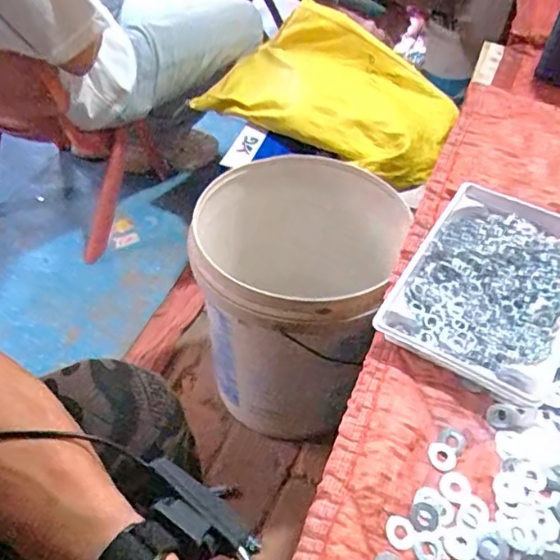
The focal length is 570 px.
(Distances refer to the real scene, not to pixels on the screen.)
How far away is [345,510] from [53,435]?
21.3cm

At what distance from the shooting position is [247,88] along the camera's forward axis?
1.12 meters

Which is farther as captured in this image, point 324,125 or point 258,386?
point 324,125

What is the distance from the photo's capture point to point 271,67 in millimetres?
1074

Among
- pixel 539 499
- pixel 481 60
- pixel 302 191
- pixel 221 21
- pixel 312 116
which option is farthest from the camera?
pixel 221 21

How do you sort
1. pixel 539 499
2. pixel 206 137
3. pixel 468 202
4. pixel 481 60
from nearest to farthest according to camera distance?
pixel 539 499, pixel 468 202, pixel 481 60, pixel 206 137

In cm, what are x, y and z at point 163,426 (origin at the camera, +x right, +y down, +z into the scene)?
(-8.5, 10.7, 41.4)

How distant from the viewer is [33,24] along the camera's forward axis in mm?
735

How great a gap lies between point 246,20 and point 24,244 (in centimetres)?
65.3

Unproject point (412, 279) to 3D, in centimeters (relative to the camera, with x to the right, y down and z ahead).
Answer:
(12.8, 0.0, 54.7)

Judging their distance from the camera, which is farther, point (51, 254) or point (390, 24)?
point (390, 24)

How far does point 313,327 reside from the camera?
2.289 ft

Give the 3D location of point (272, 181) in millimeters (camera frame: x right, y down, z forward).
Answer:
(-12, -154, 882)

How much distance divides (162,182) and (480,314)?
887 mm

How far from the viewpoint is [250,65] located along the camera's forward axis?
3.691 ft

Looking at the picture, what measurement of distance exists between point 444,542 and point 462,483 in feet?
0.16

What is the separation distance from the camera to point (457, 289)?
54.2 cm

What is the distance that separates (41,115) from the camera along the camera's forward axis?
3.115ft

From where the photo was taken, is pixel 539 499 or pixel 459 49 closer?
pixel 539 499

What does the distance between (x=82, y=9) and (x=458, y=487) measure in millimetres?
715

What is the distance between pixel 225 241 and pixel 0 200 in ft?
2.13

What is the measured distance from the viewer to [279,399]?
84.8cm

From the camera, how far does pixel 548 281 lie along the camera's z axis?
0.54m
